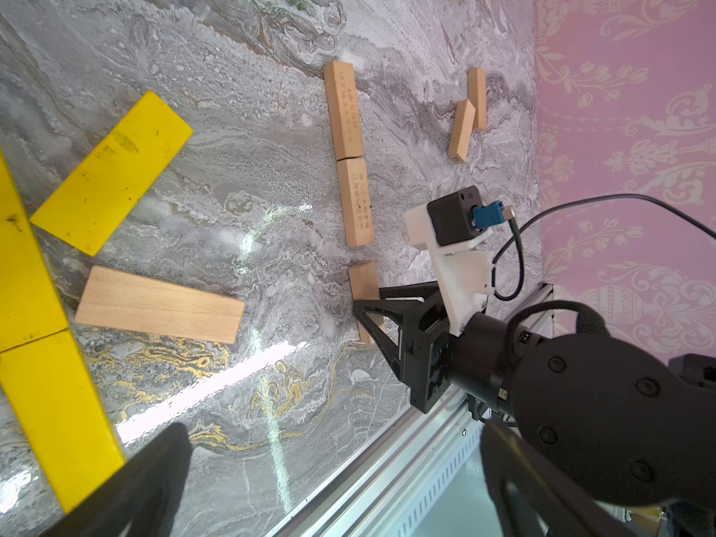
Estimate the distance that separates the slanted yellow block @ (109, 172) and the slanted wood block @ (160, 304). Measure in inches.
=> The straight-line distance between the slanted yellow block @ (109, 172) and the slanted wood block @ (160, 304) is 2.9in.
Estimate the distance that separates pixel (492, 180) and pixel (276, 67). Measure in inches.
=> The straight-line distance between pixel (492, 180) and pixel (276, 67) is 15.4in.
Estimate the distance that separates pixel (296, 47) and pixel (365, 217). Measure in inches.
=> The straight-line distance between pixel (296, 47) and pixel (365, 217) is 5.7in.
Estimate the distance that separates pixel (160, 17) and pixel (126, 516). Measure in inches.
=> The straight-line distance between pixel (160, 17) and pixel (126, 516) is 9.4in.
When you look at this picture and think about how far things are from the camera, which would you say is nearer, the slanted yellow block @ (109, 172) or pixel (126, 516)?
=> Between the slanted yellow block @ (109, 172) and pixel (126, 516), the one that comes first in depth is pixel (126, 516).
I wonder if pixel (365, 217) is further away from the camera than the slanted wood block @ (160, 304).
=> Yes
